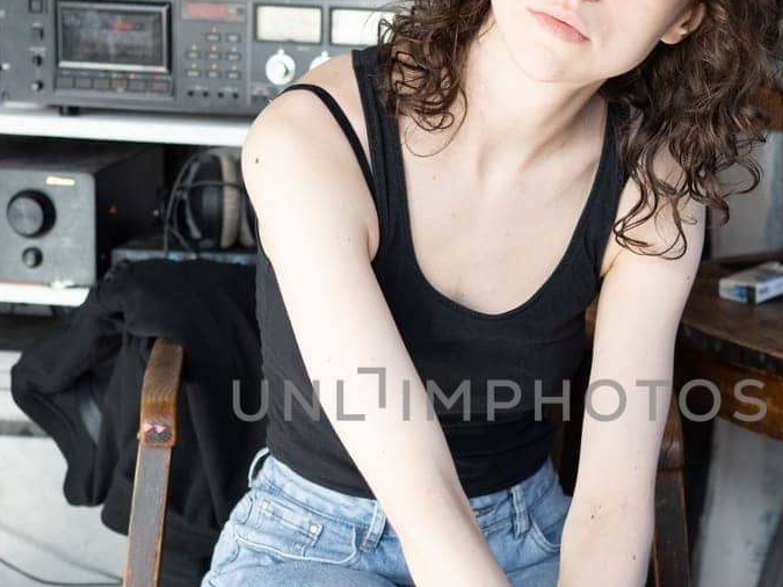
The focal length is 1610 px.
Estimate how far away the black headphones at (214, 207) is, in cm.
216.6
